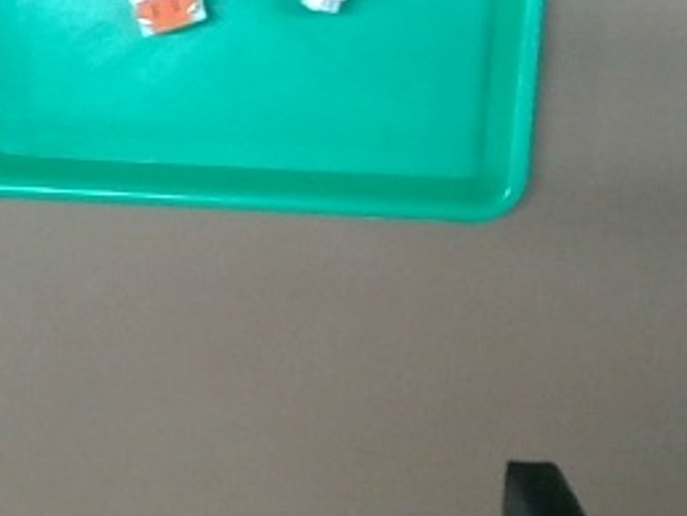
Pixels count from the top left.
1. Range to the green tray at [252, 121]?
about 61 centimeters
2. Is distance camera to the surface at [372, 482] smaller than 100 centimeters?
yep
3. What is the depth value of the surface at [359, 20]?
about 60 centimeters
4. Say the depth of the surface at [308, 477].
about 68 centimeters
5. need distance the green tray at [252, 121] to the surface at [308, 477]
about 23 centimeters
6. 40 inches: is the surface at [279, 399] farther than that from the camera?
nope
